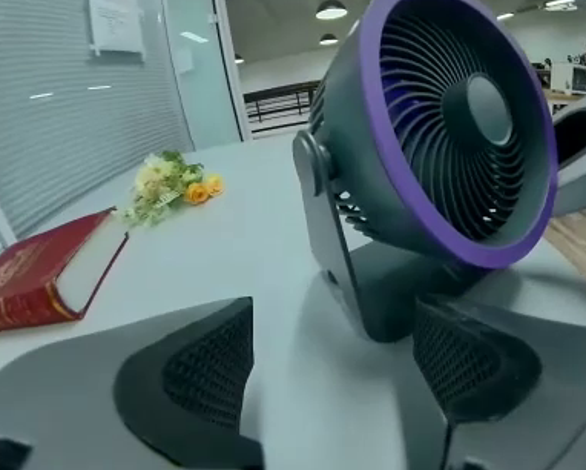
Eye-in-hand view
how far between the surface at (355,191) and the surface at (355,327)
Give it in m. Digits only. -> 0.099
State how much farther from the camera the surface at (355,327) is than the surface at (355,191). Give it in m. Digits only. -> 0.056
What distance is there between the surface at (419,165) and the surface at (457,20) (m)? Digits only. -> 0.099
